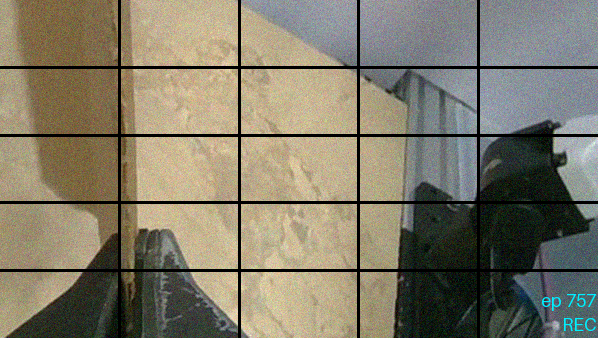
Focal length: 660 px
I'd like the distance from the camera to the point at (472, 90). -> ~0.832 metres
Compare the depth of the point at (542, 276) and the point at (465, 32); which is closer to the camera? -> The point at (542, 276)
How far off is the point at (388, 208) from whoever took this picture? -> ~0.640 metres
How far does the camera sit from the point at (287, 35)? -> ~0.746 metres
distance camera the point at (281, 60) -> ~0.703 metres
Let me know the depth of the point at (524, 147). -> ~0.539 metres
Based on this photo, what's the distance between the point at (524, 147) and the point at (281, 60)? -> ~0.270 metres
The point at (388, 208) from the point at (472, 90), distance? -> ~0.264 metres
